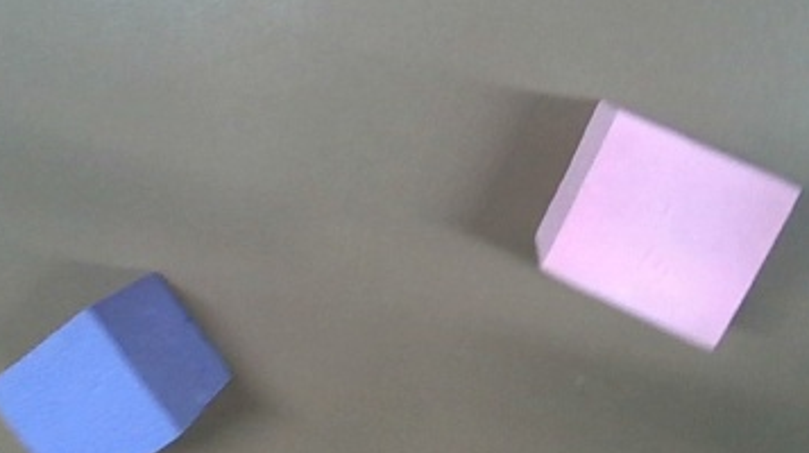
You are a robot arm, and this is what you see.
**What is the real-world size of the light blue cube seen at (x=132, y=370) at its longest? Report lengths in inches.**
3.3 inches.

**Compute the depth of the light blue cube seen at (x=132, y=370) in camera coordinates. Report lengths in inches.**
12.9 inches.

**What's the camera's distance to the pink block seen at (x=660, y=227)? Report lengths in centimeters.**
28.8 centimeters.

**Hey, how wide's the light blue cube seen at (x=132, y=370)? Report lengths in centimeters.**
5.9 centimeters.

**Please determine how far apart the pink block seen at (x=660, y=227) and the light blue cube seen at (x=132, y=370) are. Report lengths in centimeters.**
19.5 centimeters.

